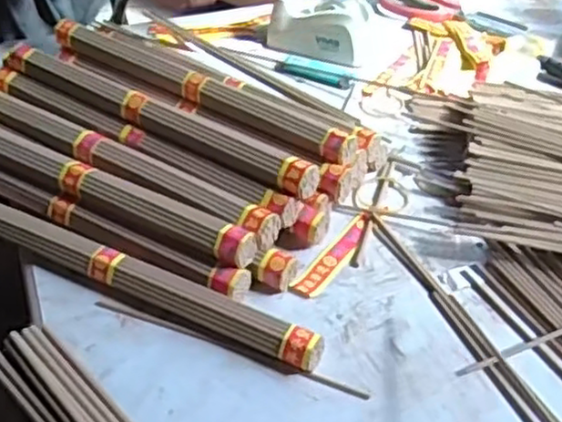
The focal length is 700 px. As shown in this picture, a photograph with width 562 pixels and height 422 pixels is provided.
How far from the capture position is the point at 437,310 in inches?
19.52

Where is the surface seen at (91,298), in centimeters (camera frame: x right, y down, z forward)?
(-13.4, 6.2, 50.2)

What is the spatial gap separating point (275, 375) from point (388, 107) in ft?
1.115

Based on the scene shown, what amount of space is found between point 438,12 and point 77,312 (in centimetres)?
56.0

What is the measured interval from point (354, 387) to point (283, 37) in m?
0.441

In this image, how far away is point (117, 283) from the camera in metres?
0.495

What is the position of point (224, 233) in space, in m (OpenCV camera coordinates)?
(-0.039, 0.016, 0.487)

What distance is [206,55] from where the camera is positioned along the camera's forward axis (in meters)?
0.756

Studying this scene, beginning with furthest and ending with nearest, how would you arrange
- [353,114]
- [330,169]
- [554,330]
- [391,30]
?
[391,30], [353,114], [330,169], [554,330]

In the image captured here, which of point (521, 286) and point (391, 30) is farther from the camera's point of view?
point (391, 30)

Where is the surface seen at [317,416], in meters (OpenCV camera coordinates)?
(0.023, 0.128, 0.434)

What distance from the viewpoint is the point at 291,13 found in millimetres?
752

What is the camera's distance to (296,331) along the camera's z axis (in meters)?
0.450

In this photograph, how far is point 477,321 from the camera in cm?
48.7

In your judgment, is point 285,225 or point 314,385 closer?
point 314,385

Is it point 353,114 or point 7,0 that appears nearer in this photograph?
point 353,114

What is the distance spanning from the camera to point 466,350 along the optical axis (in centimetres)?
46.9

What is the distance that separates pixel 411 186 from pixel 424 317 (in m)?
0.143

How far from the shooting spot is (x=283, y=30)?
76.0 centimetres

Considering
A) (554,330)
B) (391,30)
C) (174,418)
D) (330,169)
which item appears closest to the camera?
(174,418)

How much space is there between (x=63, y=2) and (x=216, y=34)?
0.710 feet

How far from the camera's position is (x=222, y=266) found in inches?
19.37

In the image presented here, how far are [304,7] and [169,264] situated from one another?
381 mm
